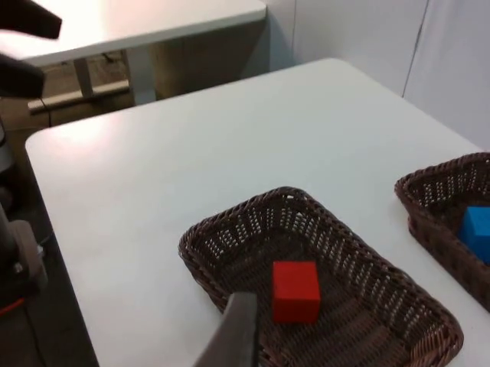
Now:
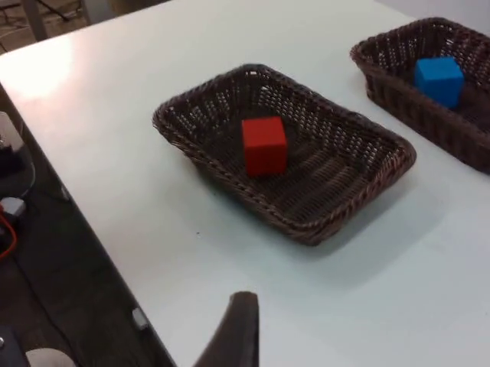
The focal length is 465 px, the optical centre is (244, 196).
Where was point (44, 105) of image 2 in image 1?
[71, 199]
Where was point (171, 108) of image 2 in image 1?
[201, 233]
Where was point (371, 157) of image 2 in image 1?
[412, 322]
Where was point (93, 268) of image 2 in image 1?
hidden
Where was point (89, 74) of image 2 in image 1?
[122, 167]
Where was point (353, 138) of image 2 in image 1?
[393, 296]
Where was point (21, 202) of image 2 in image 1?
[41, 249]
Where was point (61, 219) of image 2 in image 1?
hidden
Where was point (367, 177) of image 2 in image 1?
[405, 344]
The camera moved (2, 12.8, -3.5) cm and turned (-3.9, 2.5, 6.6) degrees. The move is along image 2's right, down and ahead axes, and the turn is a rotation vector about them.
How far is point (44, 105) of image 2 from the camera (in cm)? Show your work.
Match in image 1: (71, 199)
Lens distortion: small
Without the rotation = (71, 199) rotated by (3.9, -2.5, -6.6) degrees = (47, 189)
Shift in y = 189 - 105 = 84 px
Pixels from centre = 189 - 196 = -7 px
Depth = (focal length · move down - pixels from centre · move ahead) / shift = (465 · 12.8 - (-7) · (-3.5)) / 84 = (5952 - 24.5) / 84 = 5927.5 / 84 = 70.6 cm
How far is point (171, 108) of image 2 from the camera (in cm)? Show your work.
Match in image 1: (201, 233)
Lens distortion: small
Without the rotation = (201, 233) rotated by (3.9, -2.5, -6.6) degrees = (183, 207)
Shift in y = 207 - 108 = 99 px
Pixels from centre = 207 - 196 = 11 px
Depth = (focal length · move down - pixels from centre · move ahead) / shift = (465 · 12.8 - 11 · (-3.5)) / 99 = (5952 - (-38.5)) / 99 = 5990.5 / 99 = 60.5 cm
